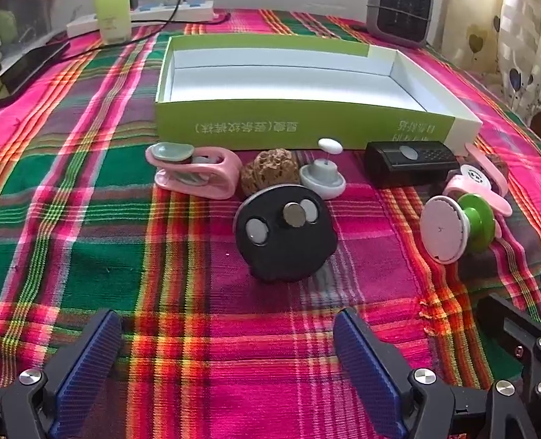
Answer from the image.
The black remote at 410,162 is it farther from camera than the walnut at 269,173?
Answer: yep
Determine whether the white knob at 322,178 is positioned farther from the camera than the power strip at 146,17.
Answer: nope
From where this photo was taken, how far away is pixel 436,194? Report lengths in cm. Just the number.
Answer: 18.7
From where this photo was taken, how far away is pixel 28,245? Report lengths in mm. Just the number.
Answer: 125
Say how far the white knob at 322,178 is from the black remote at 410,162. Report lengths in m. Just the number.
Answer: 0.059
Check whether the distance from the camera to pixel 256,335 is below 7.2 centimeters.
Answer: nope
